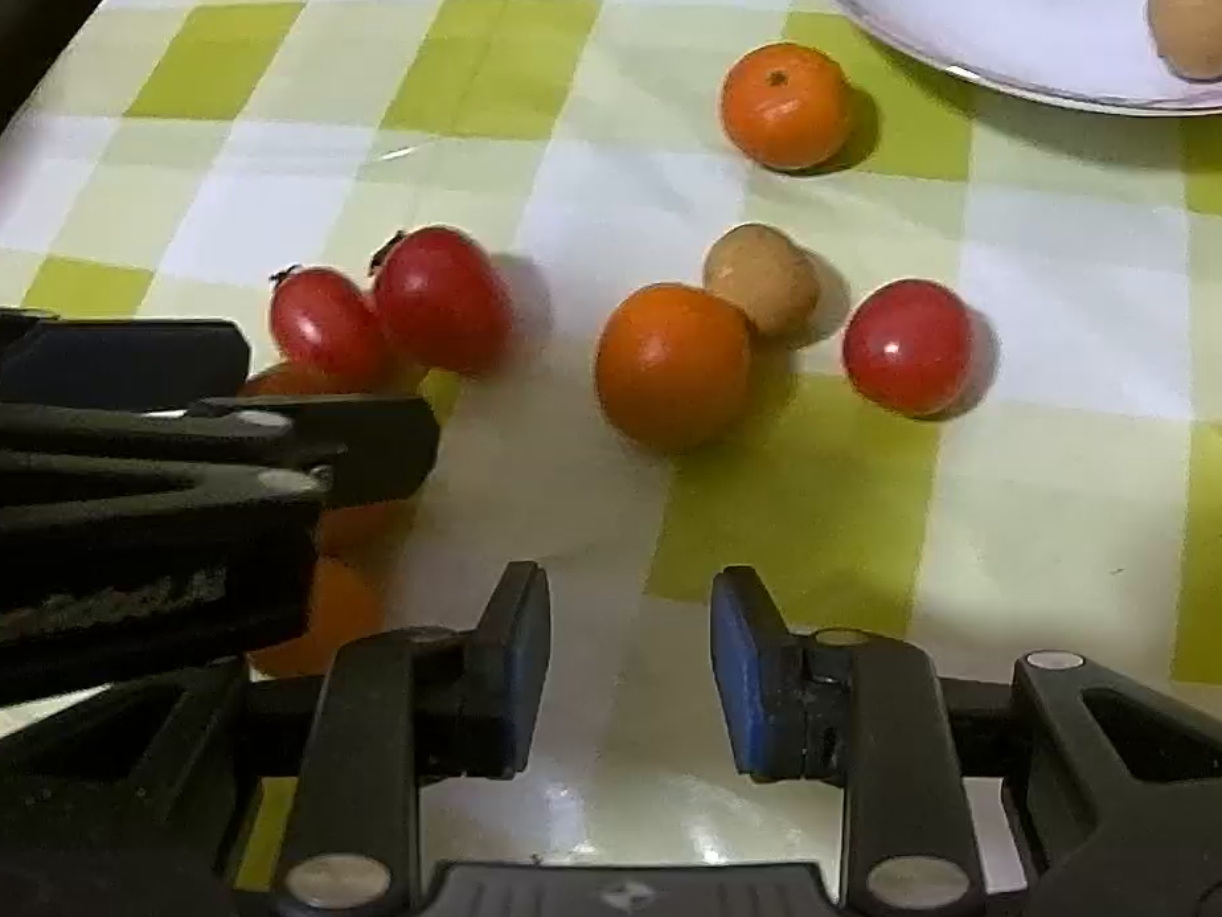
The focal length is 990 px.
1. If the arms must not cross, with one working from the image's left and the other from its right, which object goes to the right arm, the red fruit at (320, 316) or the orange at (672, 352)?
the orange
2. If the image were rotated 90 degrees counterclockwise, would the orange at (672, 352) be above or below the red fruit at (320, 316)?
above
